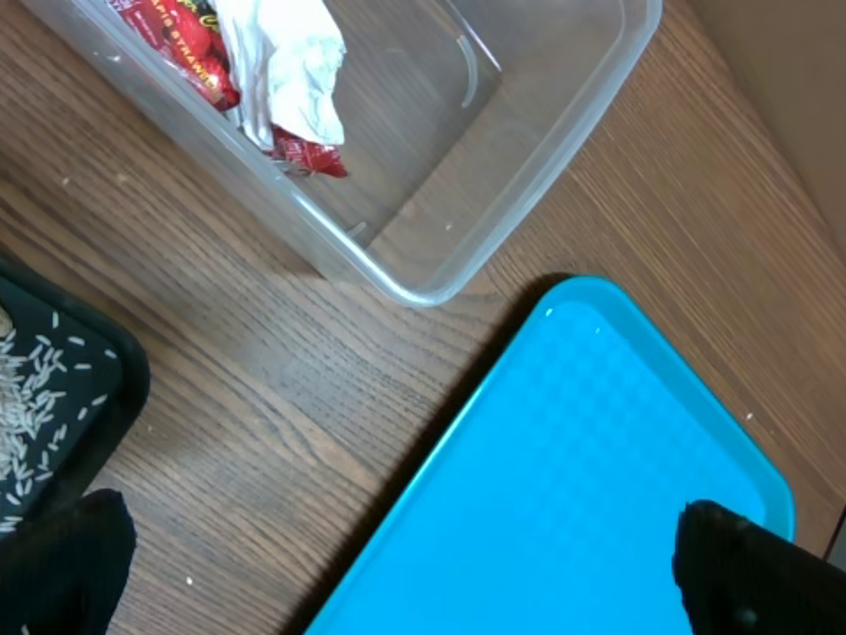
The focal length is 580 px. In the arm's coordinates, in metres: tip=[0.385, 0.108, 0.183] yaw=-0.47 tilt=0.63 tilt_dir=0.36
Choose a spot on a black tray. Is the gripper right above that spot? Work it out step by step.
Black tray: pixel (115, 378)
Spot straight below the gripper: (224, 386)
Offset right in the picture ≈ -0.046 m
Offset up in the picture ≈ 0.006 m
Picture right, in the arm's axes = (cos(yaw), sin(yaw)) = (cos(-0.47), sin(-0.47)) = (0.892, -0.453)
Picture up, in the arm's axes = (-sin(yaw), cos(yaw)) = (0.453, 0.892)
Move = offset right × picture right + offset up × picture up = -0.046 × (0.892, -0.453) + 0.006 × (0.453, 0.892) = (-0.038, 0.026) m
New position = tip + move = (0.385, 0.108) + (-0.038, 0.026) = (0.347, 0.134) m
Distance to move = √((-0.038)² + 0.026²) = 0.046 m
Lined up (within 0.02 m)? 0.046 ≥ 0.02, so no
